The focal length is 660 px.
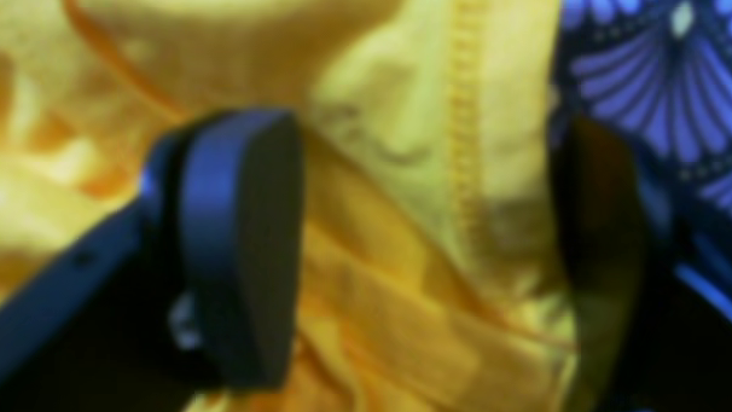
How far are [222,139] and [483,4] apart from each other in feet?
0.117

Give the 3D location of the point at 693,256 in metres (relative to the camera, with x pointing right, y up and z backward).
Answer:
(0.038, -0.006, -0.073)

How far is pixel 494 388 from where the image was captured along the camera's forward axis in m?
0.092

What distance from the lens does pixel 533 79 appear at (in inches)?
3.16

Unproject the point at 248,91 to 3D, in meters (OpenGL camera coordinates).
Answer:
(-0.017, 0.017, -0.098)

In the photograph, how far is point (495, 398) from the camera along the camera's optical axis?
92 mm

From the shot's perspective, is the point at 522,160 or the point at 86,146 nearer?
the point at 522,160

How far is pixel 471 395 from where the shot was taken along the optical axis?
0.093m

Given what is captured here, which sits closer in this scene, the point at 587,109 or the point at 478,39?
the point at 478,39

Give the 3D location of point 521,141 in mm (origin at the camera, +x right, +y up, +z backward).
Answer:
(20, 8, -82)

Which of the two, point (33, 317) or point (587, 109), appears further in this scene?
point (587, 109)

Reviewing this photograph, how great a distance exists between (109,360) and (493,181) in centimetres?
5.0

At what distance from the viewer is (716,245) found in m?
0.073

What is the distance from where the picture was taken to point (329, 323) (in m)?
0.101

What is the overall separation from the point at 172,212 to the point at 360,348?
35 millimetres

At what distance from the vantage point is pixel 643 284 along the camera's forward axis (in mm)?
77

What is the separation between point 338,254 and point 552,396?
0.037 m

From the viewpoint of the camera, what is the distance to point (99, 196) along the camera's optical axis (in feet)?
0.364

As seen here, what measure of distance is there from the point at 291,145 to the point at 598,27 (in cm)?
5.7

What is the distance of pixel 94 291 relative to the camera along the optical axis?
7.5cm

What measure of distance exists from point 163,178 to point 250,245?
13 millimetres
